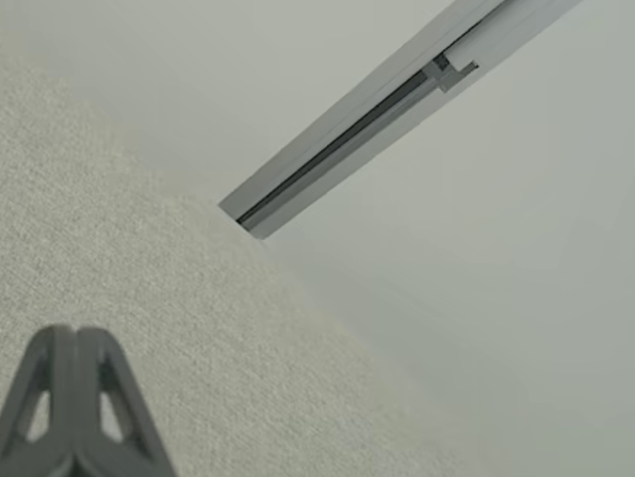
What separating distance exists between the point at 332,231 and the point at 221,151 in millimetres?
153

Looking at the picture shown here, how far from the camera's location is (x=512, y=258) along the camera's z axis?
0.840m

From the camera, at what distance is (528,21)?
714mm

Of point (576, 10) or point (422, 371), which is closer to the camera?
point (576, 10)

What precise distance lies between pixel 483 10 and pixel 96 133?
0.433 meters

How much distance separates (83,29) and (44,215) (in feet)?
1.441

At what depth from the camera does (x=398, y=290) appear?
85.4 centimetres

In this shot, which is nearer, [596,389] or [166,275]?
[166,275]

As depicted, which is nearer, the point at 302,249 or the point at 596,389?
the point at 302,249

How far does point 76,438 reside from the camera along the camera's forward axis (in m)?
0.076

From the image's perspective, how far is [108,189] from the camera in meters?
0.339

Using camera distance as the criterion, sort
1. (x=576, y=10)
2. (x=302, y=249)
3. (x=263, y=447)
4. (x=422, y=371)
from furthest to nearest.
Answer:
1. (x=422, y=371)
2. (x=302, y=249)
3. (x=576, y=10)
4. (x=263, y=447)

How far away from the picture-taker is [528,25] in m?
0.715

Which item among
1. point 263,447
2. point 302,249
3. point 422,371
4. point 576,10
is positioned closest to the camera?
point 263,447

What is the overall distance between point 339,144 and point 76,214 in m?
0.489

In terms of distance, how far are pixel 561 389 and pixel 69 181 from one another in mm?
760

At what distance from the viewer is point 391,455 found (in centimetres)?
39.0

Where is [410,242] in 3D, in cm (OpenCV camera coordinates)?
(9.3, 0.4, 82.3)

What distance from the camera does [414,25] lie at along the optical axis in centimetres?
70.0

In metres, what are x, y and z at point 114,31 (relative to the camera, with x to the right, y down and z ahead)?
(-0.187, -0.198, 0.663)

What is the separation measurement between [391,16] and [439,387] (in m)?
0.447

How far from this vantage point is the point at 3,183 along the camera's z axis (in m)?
0.268

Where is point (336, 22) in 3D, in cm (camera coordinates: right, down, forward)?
(1.3, -19.4, 68.9)
